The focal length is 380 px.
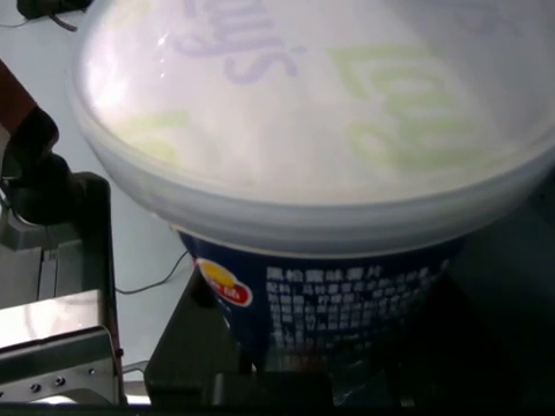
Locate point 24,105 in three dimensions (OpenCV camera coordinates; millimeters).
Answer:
(-276, -112, 411)

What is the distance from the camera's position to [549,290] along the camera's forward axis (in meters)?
0.31

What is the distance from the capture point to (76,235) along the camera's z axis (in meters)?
0.53

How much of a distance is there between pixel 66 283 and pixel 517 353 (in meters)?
0.49

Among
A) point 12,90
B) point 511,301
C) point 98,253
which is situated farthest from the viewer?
point 98,253

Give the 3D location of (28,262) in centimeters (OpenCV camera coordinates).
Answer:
(-32.6, 7.2, 49.4)

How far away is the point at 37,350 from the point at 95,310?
72 millimetres

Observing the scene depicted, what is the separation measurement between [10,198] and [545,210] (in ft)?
2.02

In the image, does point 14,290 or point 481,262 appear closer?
point 481,262

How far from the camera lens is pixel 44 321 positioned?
44.8 cm

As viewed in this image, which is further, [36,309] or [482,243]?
[36,309]

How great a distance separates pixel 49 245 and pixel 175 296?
0.75 metres

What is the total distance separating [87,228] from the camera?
1.749 ft

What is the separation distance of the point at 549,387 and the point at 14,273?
1.895 feet

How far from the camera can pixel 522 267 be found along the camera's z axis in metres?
0.33

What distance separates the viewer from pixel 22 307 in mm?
456

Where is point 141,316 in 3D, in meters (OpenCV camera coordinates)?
(-0.430, 0.342, 1.199)

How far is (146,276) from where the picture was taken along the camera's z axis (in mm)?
1278

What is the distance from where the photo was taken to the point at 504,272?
12.71 inches

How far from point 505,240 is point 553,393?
0.411ft

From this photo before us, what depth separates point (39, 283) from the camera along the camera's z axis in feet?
1.57

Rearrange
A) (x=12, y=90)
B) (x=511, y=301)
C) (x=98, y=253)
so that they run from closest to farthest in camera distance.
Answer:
1. (x=511, y=301)
2. (x=12, y=90)
3. (x=98, y=253)

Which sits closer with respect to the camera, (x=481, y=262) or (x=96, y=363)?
(x=481, y=262)
